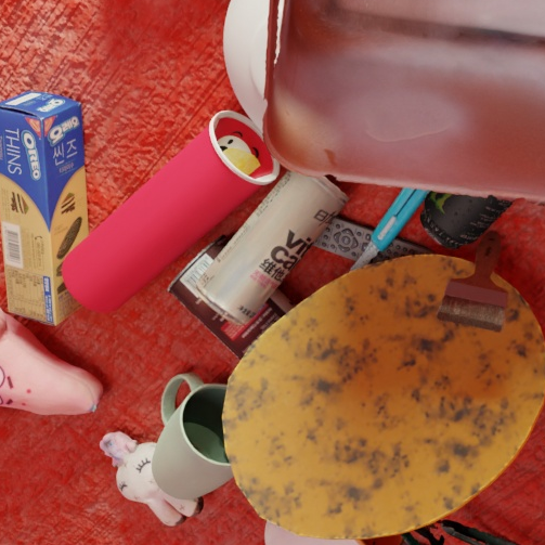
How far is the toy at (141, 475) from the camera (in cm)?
99.6
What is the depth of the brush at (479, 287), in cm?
72.7
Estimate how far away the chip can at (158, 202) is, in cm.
84.9
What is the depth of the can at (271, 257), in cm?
79.5
